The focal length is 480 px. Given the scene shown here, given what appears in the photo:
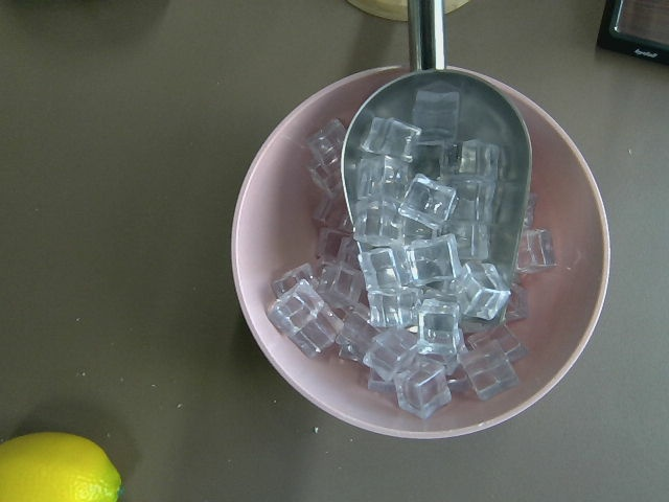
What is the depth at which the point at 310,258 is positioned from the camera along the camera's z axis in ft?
1.10

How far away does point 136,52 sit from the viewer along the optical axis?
37.4 cm

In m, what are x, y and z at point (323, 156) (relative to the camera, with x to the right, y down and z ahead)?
(-0.007, -0.057, 0.294)

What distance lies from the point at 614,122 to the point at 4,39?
1.553ft

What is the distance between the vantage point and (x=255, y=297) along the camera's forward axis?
0.27 m

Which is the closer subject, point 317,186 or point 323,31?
point 317,186

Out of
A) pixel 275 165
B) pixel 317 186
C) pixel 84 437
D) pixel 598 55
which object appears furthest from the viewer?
pixel 598 55

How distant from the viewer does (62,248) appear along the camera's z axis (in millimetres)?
358

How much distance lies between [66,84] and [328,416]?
0.32m

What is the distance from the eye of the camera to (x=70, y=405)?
0.34 meters

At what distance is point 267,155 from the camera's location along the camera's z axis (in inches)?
10.43

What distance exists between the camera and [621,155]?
1.172ft

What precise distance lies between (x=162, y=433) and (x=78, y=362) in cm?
8.0

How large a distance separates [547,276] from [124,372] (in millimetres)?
295

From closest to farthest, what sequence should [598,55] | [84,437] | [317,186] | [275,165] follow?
1. [275,165]
2. [317,186]
3. [84,437]
4. [598,55]

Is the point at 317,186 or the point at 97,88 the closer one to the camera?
the point at 317,186

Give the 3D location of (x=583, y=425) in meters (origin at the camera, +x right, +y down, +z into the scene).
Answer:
(0.173, 0.123, 0.336)

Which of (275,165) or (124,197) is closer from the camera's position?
(275,165)

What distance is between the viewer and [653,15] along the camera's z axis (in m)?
0.36

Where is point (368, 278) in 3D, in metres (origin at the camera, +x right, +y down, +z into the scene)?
(0.018, 0.016, 0.268)

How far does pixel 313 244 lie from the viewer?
0.34 metres

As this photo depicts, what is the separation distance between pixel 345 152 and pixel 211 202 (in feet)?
0.45

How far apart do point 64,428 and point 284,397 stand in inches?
6.24
